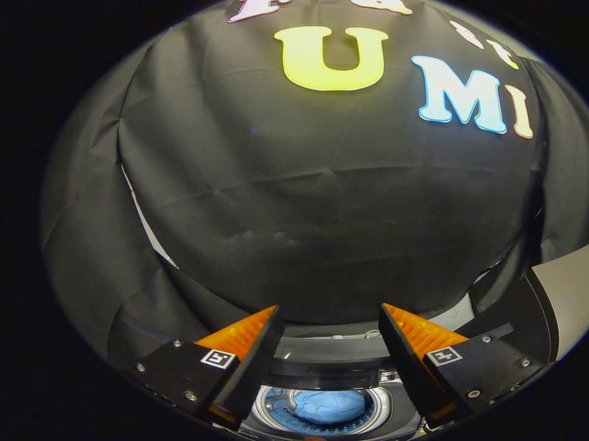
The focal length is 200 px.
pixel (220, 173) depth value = 52.0 cm
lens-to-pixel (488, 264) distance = 69.8 cm
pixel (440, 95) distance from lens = 36.8 cm
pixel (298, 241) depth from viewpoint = 63.6 cm
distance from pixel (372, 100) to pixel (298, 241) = 53.6 cm
